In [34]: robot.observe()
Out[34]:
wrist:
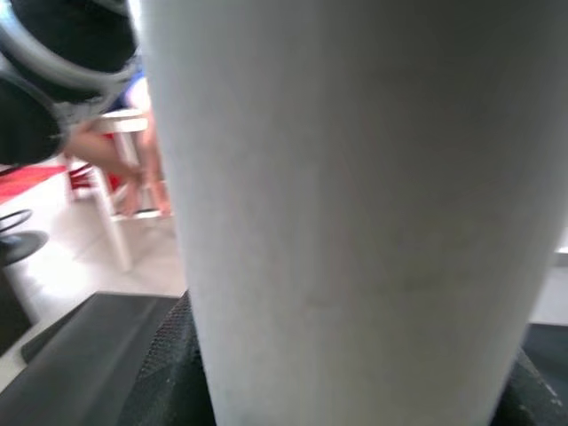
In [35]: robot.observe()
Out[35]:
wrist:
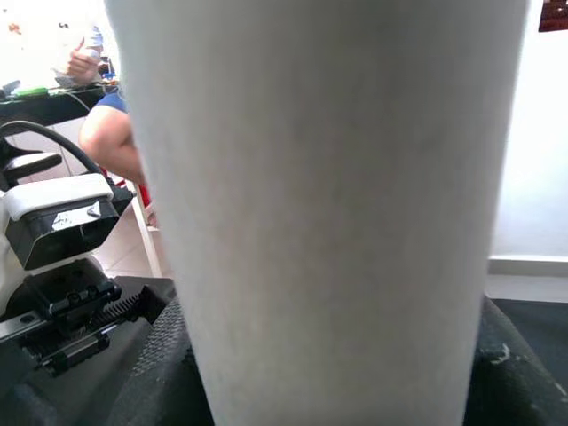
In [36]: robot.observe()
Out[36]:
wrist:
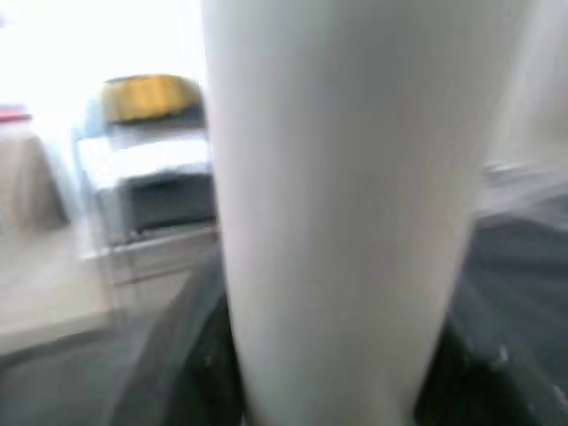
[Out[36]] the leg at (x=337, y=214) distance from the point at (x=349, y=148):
10 millimetres
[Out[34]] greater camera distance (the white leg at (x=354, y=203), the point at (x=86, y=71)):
the point at (x=86, y=71)
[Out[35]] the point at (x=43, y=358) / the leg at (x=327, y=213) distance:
220 millimetres
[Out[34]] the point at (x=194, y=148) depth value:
49 millimetres
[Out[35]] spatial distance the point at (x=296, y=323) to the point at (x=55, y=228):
169 millimetres
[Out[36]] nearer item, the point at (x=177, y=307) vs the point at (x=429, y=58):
the point at (x=429, y=58)
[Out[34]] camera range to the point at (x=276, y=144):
45 millimetres
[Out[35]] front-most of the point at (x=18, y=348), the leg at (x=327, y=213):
the leg at (x=327, y=213)
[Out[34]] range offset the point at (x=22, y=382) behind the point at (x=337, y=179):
221 millimetres
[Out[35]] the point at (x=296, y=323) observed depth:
54 millimetres
